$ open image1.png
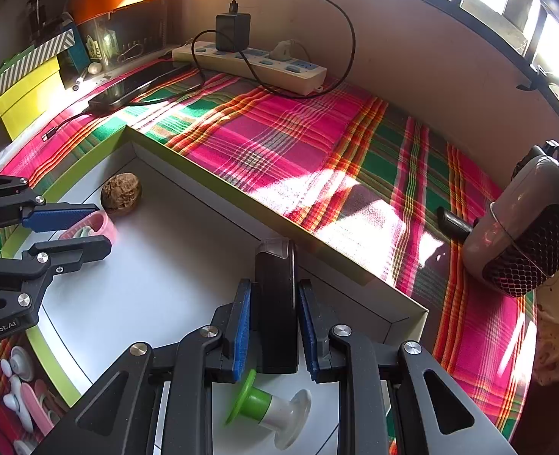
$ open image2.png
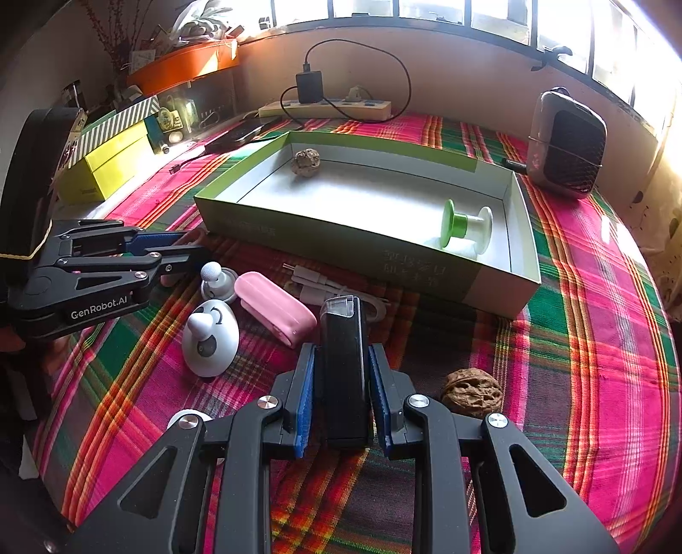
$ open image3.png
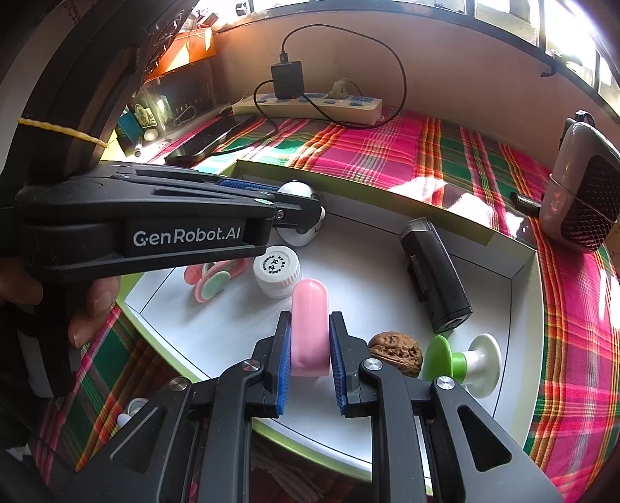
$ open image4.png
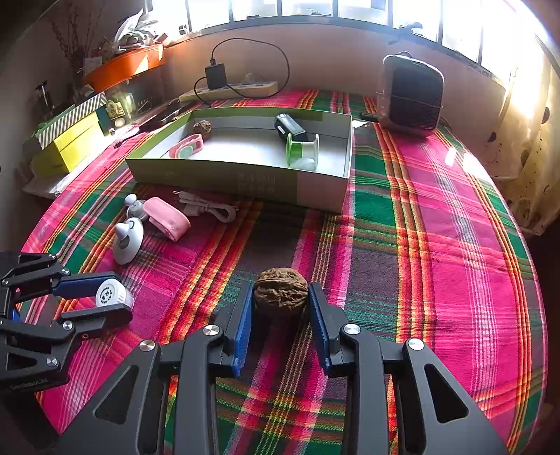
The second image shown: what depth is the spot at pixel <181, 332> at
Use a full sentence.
Along the camera's viewing axis, the spot at pixel <181, 332> is 14.1 cm out.
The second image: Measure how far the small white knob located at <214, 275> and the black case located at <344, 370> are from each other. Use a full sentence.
Measured point to point, the small white knob located at <214, 275> and the black case located at <344, 370> are 8.6 cm apart.
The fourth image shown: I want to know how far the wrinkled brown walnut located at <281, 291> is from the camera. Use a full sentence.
The wrinkled brown walnut located at <281, 291> lies at roughly 10.7 cm from the camera.
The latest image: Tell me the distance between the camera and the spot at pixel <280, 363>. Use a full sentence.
The range from the camera to the spot at pixel <280, 363> is 10.2 cm.
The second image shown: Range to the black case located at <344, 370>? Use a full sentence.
As far as I can tell, the black case located at <344, 370> is 10.0 cm from the camera.
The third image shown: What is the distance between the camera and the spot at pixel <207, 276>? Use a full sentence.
The spot at pixel <207, 276> sits 13.5 cm from the camera.
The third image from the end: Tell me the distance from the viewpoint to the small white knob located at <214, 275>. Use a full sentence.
The small white knob located at <214, 275> appears at a camera distance of 13.1 cm.
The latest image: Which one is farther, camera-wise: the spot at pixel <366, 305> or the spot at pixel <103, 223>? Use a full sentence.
Between the spot at pixel <366, 305> and the spot at pixel <103, 223>, the more distant from the lens is the spot at pixel <103, 223>.
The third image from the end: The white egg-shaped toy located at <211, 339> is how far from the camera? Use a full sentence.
In camera coordinates, the white egg-shaped toy located at <211, 339> has a depth of 11.6 cm.
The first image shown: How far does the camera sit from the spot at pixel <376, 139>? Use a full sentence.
The range from the camera to the spot at pixel <376, 139> is 23.7 cm.
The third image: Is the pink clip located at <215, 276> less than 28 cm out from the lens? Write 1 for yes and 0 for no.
1
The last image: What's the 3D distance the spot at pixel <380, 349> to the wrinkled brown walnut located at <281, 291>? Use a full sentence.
The actual distance between the spot at pixel <380, 349> and the wrinkled brown walnut located at <281, 291> is close to 5.7 cm.
